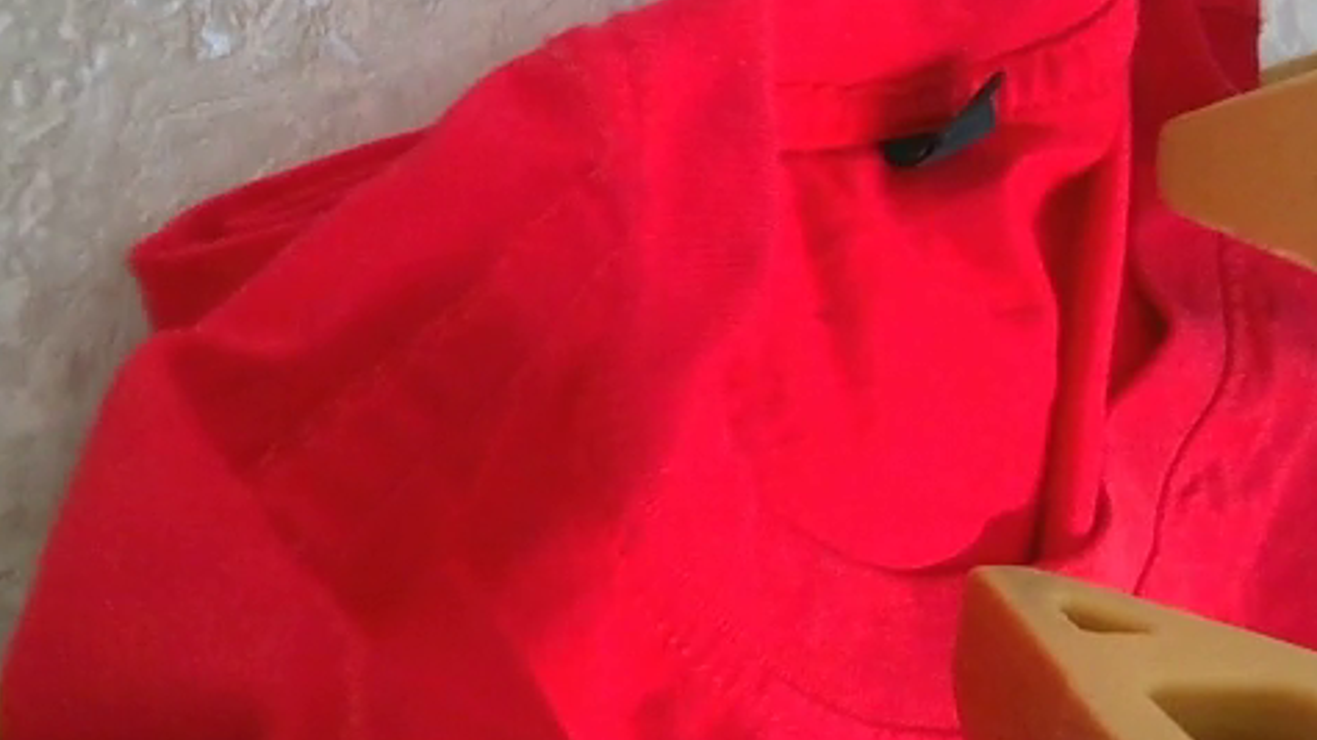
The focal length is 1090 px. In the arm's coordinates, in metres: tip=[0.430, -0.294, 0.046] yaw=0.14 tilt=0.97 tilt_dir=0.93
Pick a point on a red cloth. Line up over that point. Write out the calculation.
Red cloth: pixel (564, 447)
Spot straight below the gripper: (540, 600)
Gap right in the picture ~ 0.001 m
Gap up in the picture ~ 0.015 m
Picture right, in the arm's axes = (cos(yaw), sin(yaw)) = (cos(0.14), sin(0.14)) = (0.990, 0.140)
Picture up, in the arm's axes = (-sin(yaw), cos(yaw)) = (-0.140, 0.990)
Move = gap right * picture right + gap up * picture up = 0.001 * (0.990, 0.140) + 0.015 * (-0.140, 0.990) = (-0.001, 0.015) m
Goal = tip + move = (0.430, -0.294) + (-0.001, 0.015) = (0.429, -0.279) m
Distance to move = sqrt((-0.001)**2 + 0.015**2) = 0.015 m
Lined up already (within 0.02 m)? 0.015 < 0.02, so yes
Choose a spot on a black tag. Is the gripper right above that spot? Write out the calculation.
Black tag: pixel (908, 151)
Spot straight below the gripper: (540, 600)
Gap right in the picture ~ 0.060 m
Gap up in the picture ~ 0.055 m
Picture right, in the arm's axes = (cos(yaw), sin(yaw)) = (cos(0.14), sin(0.14)) = (0.990, 0.140)
Picture up, in the arm's axes = (-sin(yaw), cos(yaw)) = (-0.140, 0.990)
Move = gap right * picture right + gap up * picture up = 0.060 * (0.990, 0.140) + 0.055 * (-0.140, 0.990) = (0.052, 0.063) m
Goal = tip + move = (0.430, -0.294) + (0.052, 0.063) = (0.482, -0.231) m
Distance to move = sqrt(0.052**2 + 0.063**2) = 0.082 m
Lined up (within 0.02 m)? 0.082 >= 0.02, so no
